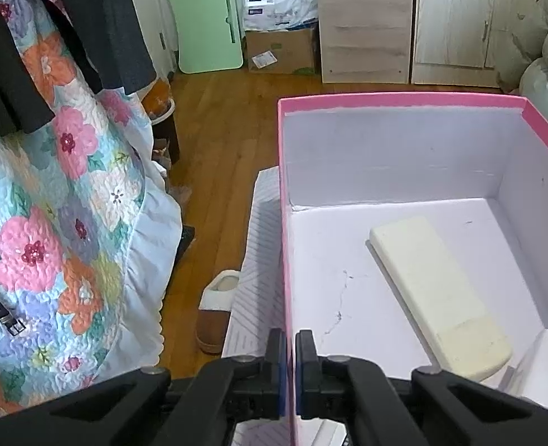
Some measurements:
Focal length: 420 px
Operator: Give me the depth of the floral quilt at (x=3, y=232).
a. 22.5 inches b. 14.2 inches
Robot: a. 22.5 inches
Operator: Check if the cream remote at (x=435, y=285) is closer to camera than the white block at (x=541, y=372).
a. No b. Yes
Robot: a. No
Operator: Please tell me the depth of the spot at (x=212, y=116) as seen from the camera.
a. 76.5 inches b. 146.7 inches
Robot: a. 76.5 inches
